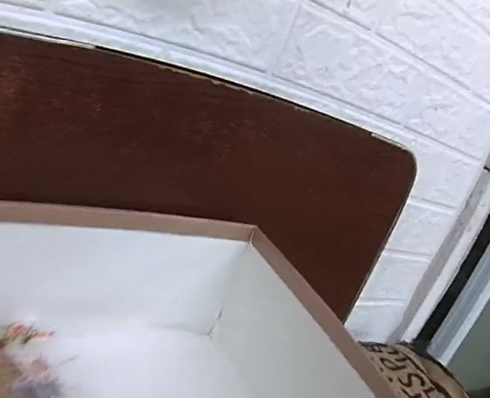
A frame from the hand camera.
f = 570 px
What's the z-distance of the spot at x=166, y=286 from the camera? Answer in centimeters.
The camera is 46.1 centimeters from the spot at x=166, y=286.

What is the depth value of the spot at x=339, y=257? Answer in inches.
Roughly 22.5 inches.

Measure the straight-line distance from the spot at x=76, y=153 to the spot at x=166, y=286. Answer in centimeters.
It comes to 14.1 centimeters.

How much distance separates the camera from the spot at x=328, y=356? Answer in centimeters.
The spot at x=328, y=356 sits about 39.2 centimeters away.

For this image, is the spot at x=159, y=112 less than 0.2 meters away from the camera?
no

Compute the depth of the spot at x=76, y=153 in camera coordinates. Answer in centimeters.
Around 38.1 centimeters.

